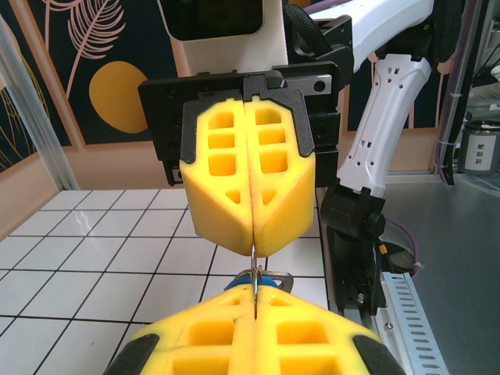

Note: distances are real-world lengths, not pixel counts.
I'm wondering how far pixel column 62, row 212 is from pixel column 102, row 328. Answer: 41.8 centimetres
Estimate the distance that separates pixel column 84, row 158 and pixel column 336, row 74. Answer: 88.3 centimetres
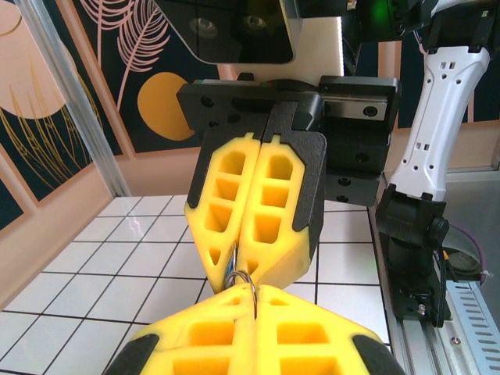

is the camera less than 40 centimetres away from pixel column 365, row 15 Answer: yes
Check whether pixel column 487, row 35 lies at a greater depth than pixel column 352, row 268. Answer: no
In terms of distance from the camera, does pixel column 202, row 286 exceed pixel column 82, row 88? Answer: no
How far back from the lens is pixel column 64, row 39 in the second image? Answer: 76.0 centimetres
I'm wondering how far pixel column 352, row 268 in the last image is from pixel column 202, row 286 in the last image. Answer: 26.5 centimetres
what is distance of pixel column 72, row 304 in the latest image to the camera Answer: 57.7 centimetres
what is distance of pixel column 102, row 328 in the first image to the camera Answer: 46.5 centimetres
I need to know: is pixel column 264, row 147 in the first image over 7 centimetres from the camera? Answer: yes
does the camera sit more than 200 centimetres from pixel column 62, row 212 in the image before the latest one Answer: no
